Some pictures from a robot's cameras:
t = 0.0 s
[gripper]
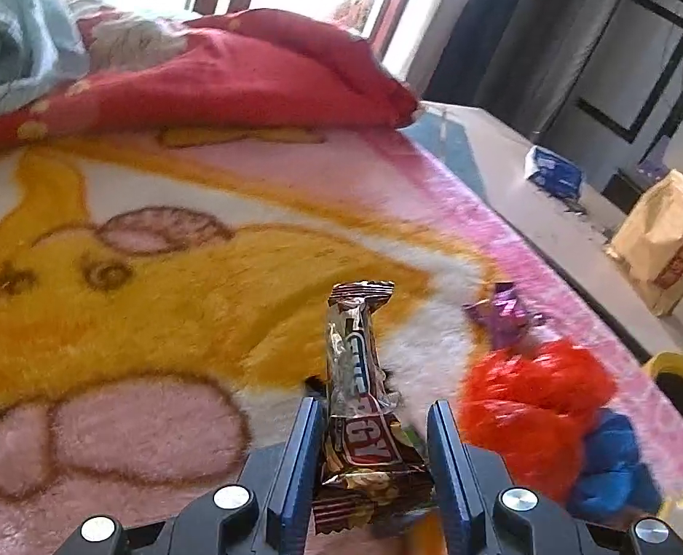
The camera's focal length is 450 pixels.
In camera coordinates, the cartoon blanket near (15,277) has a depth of 19.3 centimetres.
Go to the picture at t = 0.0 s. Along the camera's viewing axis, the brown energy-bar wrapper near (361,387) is 11.8 centimetres out.
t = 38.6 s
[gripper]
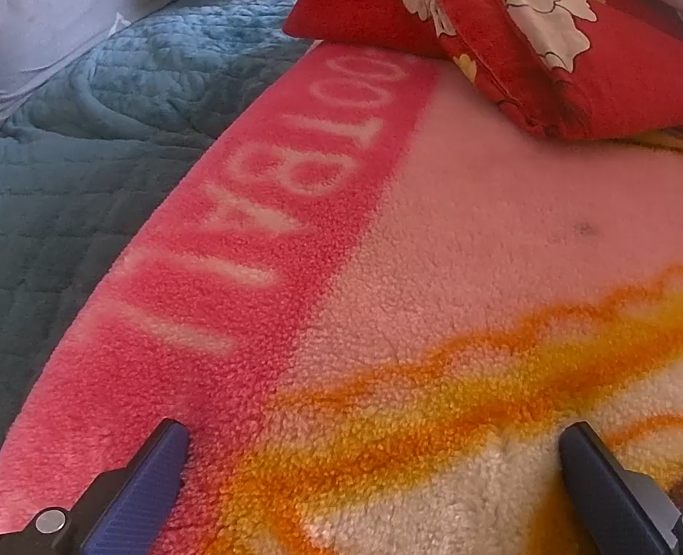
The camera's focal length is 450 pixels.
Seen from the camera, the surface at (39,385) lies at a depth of 10.1 centimetres.
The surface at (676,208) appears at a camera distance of 13.0 centimetres.
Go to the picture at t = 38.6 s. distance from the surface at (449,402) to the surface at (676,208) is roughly 11.8 centimetres
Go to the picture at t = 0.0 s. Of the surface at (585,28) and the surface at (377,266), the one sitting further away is the surface at (585,28).
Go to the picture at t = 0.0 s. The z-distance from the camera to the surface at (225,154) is 34.6 centimetres.
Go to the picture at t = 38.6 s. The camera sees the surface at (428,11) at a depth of 17.6 centimetres.
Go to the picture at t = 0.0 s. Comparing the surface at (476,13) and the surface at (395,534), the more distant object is the surface at (476,13).
